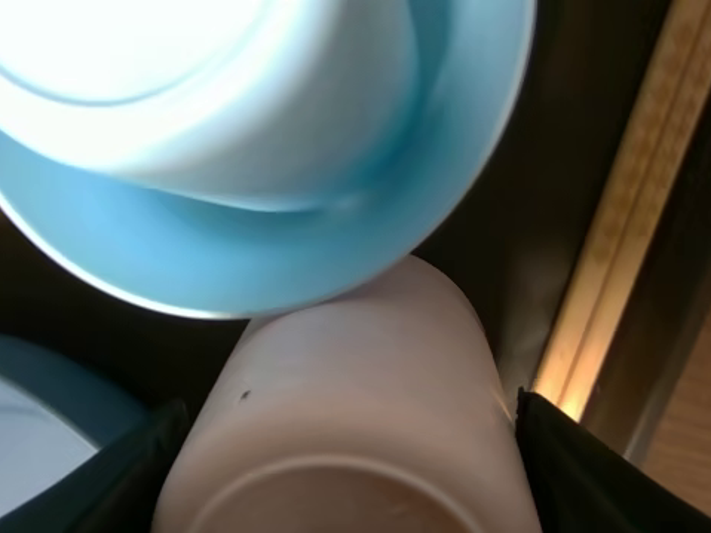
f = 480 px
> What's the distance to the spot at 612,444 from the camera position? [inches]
Somewhere near 5.7 inches.
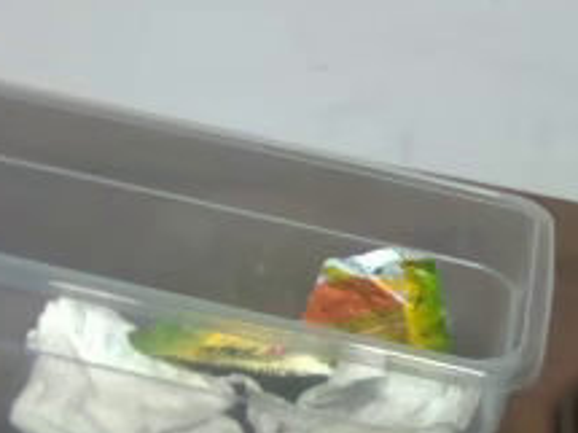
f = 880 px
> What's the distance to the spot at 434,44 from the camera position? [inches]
Somewhere near 22.9 inches.
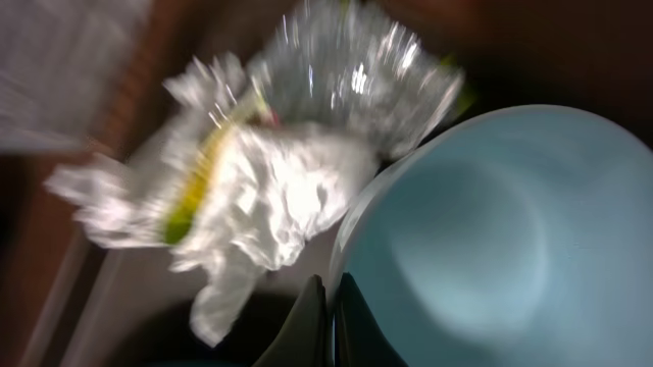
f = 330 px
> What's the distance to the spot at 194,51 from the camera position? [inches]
Somewhere near 6.9 inches.
